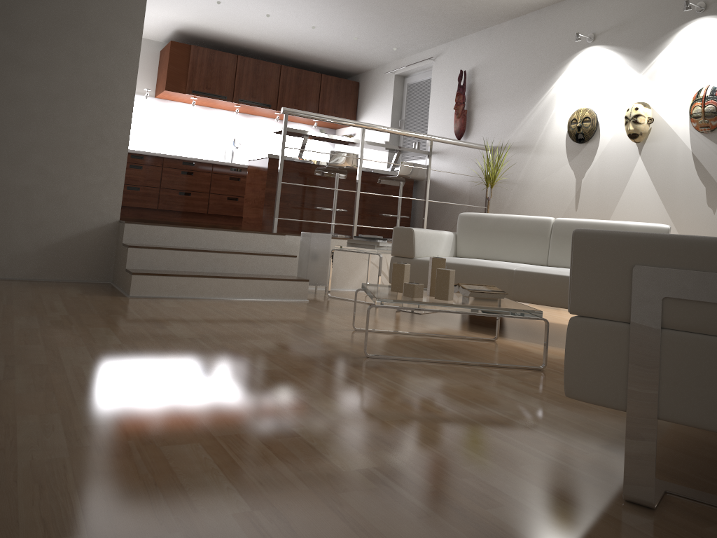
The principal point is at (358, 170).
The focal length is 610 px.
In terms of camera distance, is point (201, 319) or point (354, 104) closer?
point (201, 319)

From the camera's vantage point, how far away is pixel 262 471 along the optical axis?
1.31m

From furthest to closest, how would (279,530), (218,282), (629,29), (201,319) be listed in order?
(629,29)
(218,282)
(201,319)
(279,530)

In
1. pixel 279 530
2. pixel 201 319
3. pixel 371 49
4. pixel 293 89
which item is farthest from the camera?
pixel 293 89

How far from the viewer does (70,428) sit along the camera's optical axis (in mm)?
1461

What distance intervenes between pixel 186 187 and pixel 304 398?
20.0 feet

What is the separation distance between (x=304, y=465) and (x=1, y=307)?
2314 mm

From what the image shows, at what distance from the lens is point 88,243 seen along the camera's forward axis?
14.2 ft

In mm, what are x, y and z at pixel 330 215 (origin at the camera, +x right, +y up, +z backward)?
(-311, -489, -6729)

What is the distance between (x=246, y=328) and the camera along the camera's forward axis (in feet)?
9.96

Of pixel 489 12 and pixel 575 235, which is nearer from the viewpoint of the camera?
pixel 575 235

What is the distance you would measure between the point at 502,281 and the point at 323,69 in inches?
228

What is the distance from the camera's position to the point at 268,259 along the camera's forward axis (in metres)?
4.48

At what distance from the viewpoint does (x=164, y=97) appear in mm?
8008

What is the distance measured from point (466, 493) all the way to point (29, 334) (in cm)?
194

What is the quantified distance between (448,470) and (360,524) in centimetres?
36

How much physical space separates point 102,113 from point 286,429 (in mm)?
3462

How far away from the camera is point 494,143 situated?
6.26m

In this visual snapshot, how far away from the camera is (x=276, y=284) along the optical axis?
423cm

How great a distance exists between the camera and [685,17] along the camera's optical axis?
15.0 feet

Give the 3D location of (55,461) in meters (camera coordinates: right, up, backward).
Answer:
(-0.62, -0.60, -1.26)

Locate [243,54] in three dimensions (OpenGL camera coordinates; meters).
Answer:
(-1.60, 1.60, -8.49)

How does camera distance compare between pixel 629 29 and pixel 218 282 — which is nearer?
pixel 218 282
